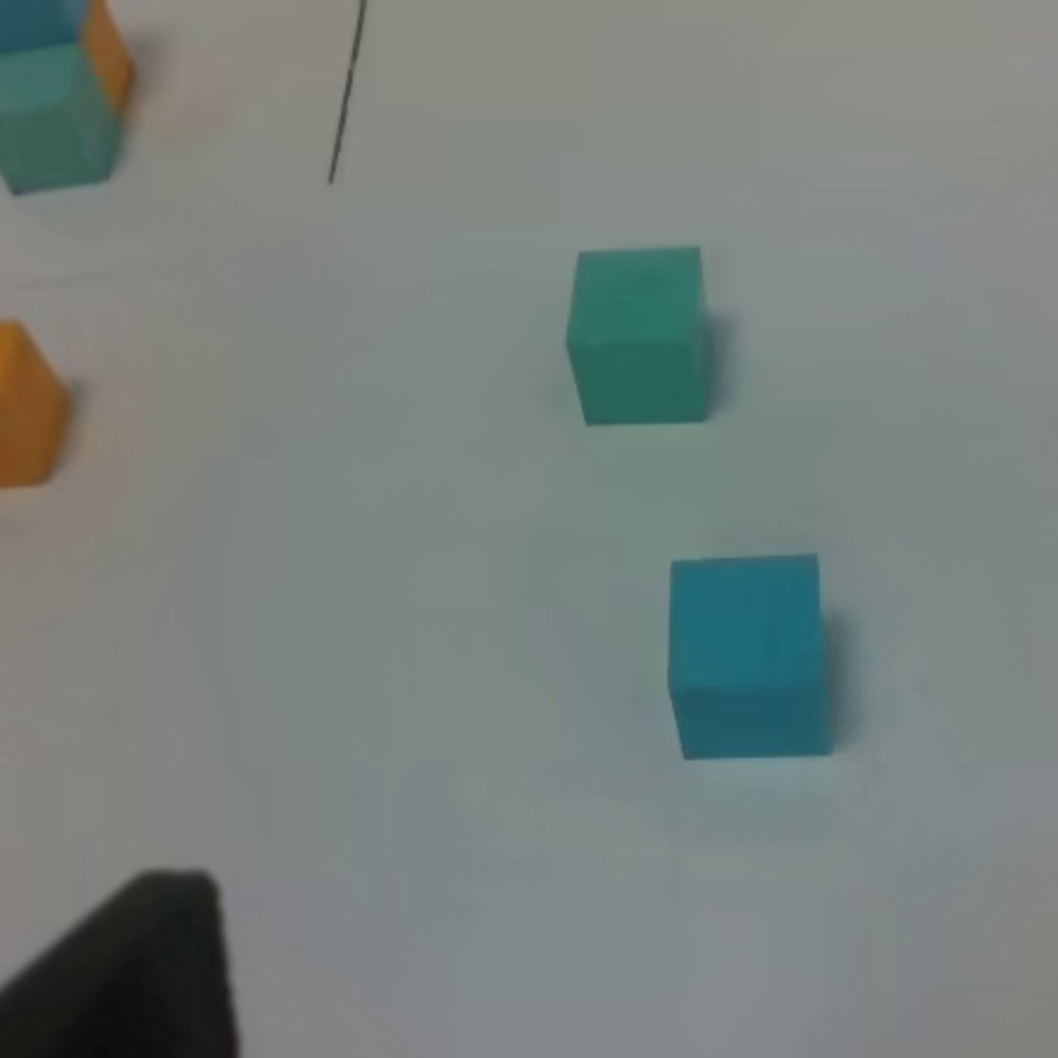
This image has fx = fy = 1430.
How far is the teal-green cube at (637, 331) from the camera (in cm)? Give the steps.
True size: about 5.3 cm
Edges: (634, 250), (641, 424)
Size in the image = sqrt((641 - 634)^2 + (424 - 250)^2) = 174 px
Depth = focal length * true size / size in the image = 1430 * 5.3 / 174 = 43.6 cm
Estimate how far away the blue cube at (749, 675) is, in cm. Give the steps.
True size: about 5.2 cm
Edges: (744, 558), (753, 755)
Size in the image = sqrt((753 - 744)^2 + (755 - 558)^2) = 197 px
Depth = focal length * true size / size in the image = 1430 * 5.2 / 197 = 37.7 cm
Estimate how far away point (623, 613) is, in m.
0.41
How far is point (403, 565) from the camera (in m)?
0.43
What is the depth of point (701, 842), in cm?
36.3
